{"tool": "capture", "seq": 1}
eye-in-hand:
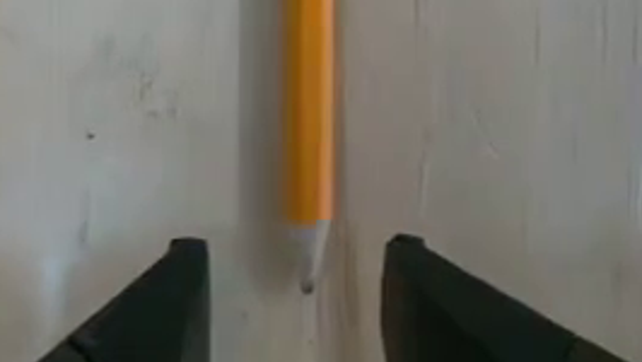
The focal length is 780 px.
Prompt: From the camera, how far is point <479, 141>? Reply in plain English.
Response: Along the camera's viewing axis, point <479, 141> is 5.4 inches out.

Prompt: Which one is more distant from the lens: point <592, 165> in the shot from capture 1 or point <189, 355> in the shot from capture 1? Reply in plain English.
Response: Depth comparison of point <592, 165> in the shot from capture 1 and point <189, 355> in the shot from capture 1: the farther is point <592, 165> in the shot from capture 1.

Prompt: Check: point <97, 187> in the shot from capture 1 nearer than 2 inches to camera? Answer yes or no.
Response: no

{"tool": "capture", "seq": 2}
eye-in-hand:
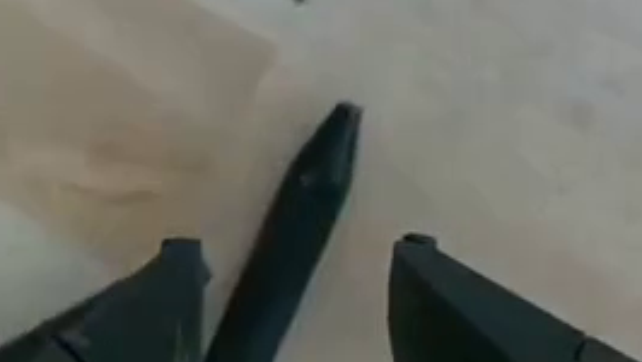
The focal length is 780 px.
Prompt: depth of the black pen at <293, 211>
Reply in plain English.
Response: Relative to the camera, the black pen at <293, 211> sits at a depth of 4.7 inches.

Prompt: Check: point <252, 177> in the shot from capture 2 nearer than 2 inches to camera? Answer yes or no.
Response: no

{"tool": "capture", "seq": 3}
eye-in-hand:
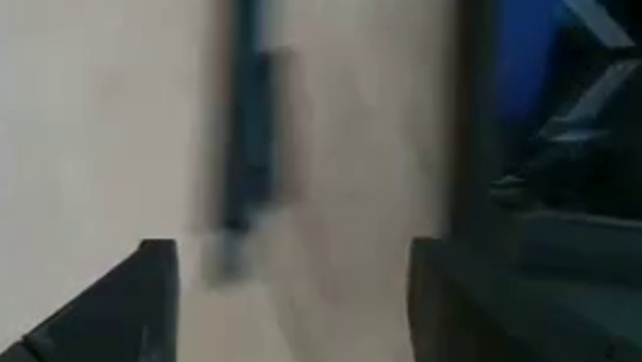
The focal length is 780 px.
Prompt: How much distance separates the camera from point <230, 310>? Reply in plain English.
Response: In camera coordinates, point <230, 310> has a depth of 9.3 inches.

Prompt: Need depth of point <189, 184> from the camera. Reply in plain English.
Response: From the look of it, point <189, 184> is 9.4 inches from the camera.

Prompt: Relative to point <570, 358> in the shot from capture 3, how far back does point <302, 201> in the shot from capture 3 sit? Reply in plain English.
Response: Behind point <570, 358> in the shot from capture 3, at a greater camera distance, sits point <302, 201> in the shot from capture 3, by 6.7 inches.

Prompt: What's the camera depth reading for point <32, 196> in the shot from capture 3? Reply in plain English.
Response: Point <32, 196> in the shot from capture 3 is at a depth of 9.0 inches.

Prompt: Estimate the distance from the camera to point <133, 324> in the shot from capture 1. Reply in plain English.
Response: The estimated depth of point <133, 324> in the shot from capture 1 from the camera is 3.0 inches.

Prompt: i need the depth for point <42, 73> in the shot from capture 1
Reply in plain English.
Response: Point <42, 73> in the shot from capture 1 sits 4.9 inches from the camera.

